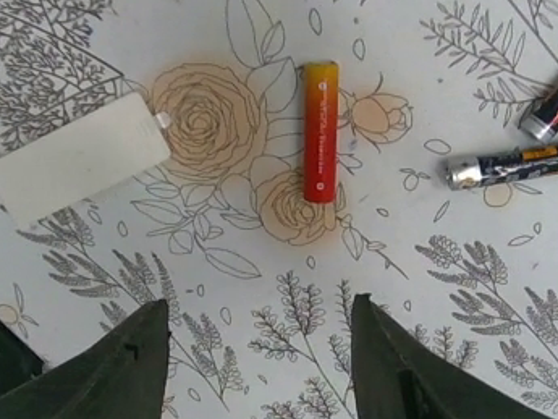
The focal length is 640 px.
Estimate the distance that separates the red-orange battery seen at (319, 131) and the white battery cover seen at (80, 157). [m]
0.078 m.
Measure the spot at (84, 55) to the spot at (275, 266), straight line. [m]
0.092 m.
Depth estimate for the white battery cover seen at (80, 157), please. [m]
0.205 m.
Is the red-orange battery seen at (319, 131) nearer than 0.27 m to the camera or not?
Yes.
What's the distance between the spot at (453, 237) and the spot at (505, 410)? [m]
0.133 m.
